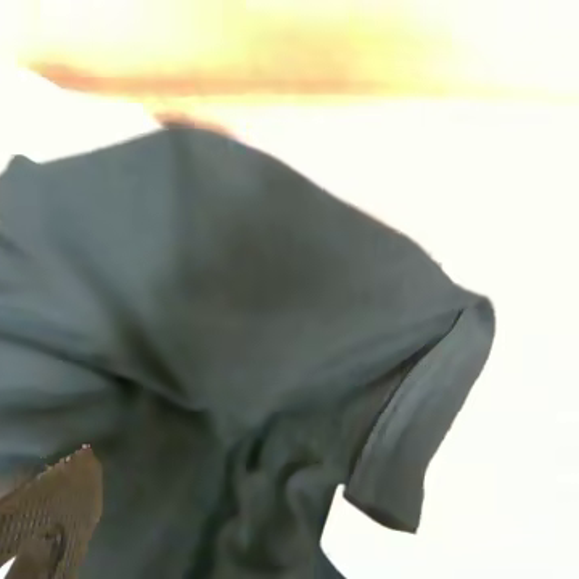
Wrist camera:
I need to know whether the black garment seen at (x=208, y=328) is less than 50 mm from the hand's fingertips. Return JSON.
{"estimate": false}
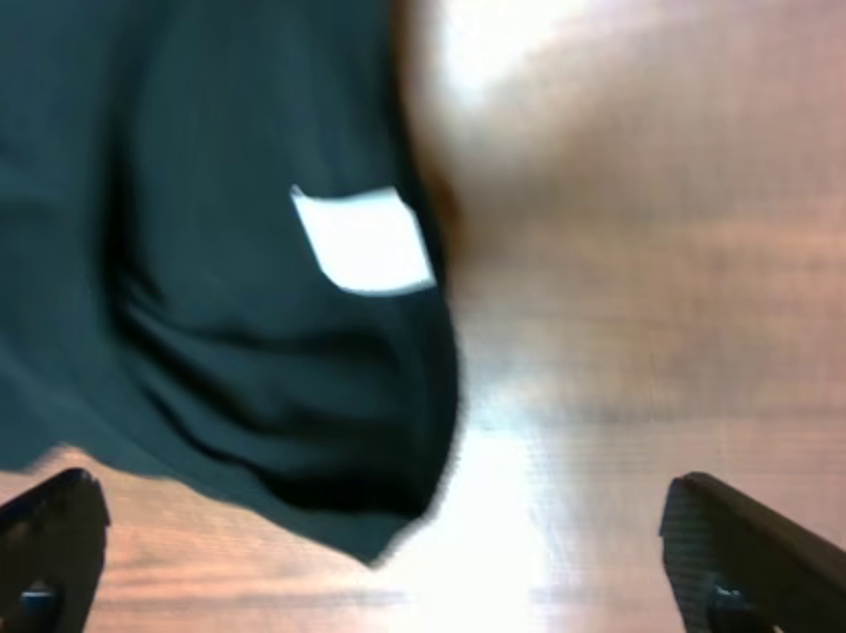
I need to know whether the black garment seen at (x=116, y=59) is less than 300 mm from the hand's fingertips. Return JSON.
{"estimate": true}
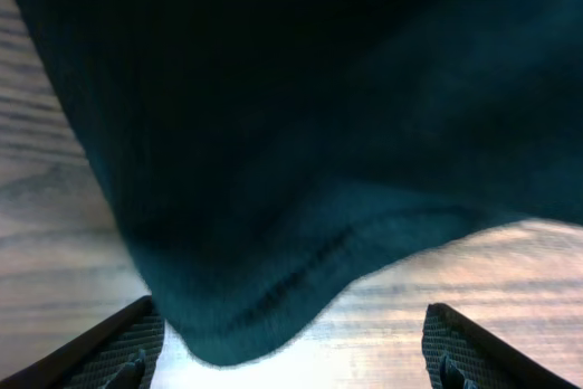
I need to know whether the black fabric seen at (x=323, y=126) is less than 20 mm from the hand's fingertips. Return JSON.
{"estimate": false}
